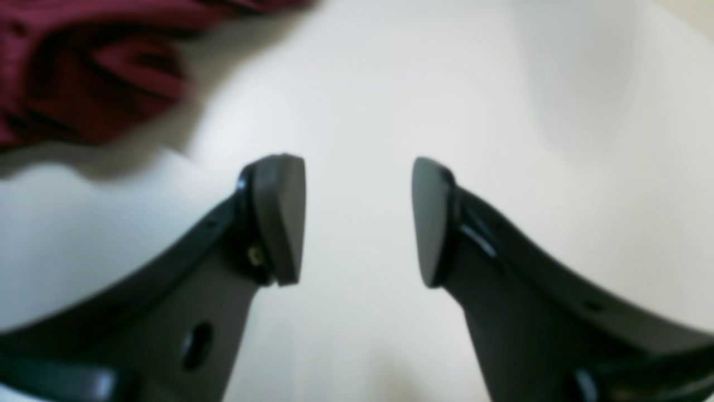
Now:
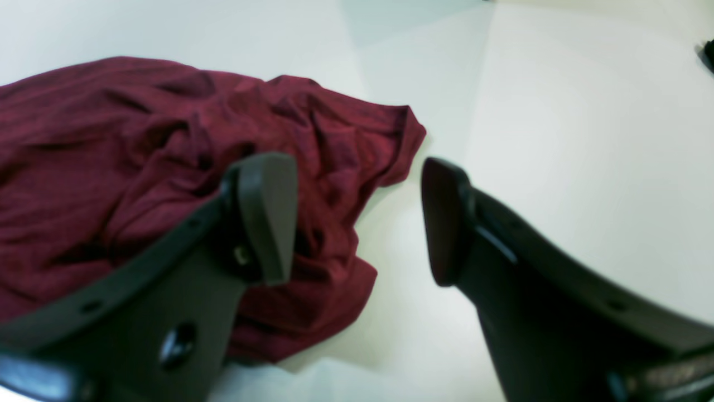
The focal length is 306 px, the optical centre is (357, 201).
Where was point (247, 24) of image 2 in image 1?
out of view
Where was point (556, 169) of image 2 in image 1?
[693, 179]
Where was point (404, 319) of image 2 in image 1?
hidden
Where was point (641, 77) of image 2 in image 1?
out of view
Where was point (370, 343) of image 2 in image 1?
hidden
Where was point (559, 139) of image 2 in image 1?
[701, 152]
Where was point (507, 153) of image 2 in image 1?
[648, 151]
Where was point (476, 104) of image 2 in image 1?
[625, 95]
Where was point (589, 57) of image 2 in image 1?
out of view
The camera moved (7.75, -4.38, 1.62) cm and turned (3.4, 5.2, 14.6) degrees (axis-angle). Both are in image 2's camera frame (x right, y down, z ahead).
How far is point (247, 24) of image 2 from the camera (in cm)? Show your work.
Match in image 1: out of view, so can't triangulate
Depth ~ 28.0 cm
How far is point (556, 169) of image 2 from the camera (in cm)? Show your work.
Match in image 1: (693, 179)
Lens distortion: too large to triangulate
Depth ~ 27.2 cm
